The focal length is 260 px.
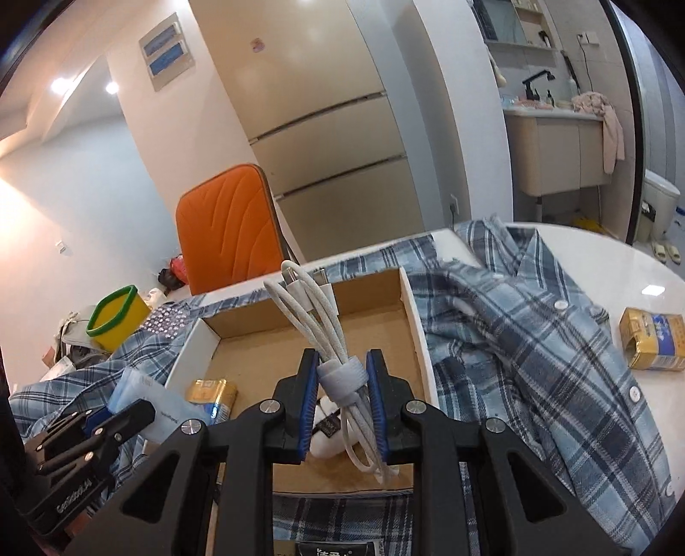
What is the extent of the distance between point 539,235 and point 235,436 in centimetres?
32.1

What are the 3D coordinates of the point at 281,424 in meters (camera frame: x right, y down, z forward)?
(-0.019, 0.042, 0.073)

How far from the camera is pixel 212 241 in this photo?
0.497m

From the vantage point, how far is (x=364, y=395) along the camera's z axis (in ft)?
0.357

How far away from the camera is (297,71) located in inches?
25.64

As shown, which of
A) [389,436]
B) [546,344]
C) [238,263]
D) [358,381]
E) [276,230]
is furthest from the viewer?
[238,263]

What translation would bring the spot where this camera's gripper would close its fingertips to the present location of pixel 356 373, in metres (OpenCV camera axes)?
(0.005, 0.000, -0.021)

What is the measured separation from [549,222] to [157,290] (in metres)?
3.552

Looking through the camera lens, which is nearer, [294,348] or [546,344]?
[546,344]

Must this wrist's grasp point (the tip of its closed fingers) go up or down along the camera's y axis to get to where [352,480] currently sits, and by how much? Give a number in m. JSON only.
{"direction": "down", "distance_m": 0.089}

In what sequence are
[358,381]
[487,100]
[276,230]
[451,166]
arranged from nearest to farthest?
[358,381], [276,230], [487,100], [451,166]

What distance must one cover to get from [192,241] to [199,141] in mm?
1118

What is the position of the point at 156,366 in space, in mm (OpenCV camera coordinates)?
(-258, 109, 288)

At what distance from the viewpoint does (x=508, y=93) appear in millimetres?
957

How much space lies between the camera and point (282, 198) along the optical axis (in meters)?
0.945

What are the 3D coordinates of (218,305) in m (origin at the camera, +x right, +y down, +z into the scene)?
(-0.188, 0.026, 0.371)

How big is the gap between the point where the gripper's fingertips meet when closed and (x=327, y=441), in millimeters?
61

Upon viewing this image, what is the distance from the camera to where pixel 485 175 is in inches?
36.32

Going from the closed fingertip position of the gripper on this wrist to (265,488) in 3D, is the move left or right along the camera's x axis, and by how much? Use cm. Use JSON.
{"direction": "left", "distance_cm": 1.9}

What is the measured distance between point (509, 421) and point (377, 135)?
0.911 meters

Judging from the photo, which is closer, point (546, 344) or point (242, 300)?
point (546, 344)

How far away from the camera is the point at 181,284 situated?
8.441ft

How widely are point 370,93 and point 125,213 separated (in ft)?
9.566

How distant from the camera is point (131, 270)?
2.221 metres

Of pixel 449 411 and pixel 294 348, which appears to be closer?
pixel 449 411

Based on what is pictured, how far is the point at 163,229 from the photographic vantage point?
266.5 cm

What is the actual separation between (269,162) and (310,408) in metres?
0.957
